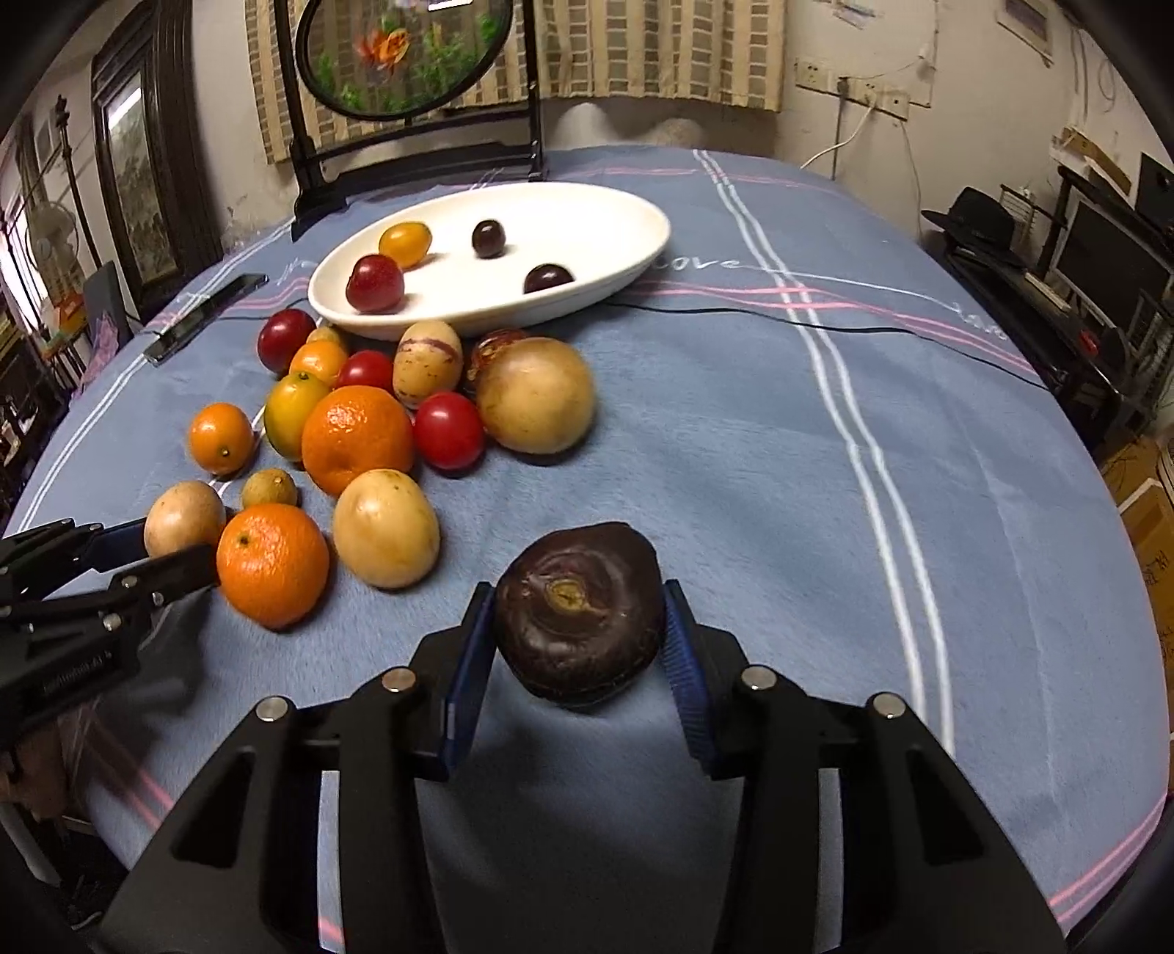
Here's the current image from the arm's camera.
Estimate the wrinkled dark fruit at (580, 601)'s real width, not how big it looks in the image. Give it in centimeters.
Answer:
I'd estimate 4.1 centimeters.
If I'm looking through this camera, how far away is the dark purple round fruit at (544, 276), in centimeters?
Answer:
It's 22.2 centimeters away.
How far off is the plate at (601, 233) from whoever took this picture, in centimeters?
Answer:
Roughly 30.8 centimeters from the viewpoint.
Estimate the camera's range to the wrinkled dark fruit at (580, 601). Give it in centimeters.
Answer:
Estimated at 10.3 centimeters.
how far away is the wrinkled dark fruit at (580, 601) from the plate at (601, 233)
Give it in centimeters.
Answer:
approx 29.8 centimeters
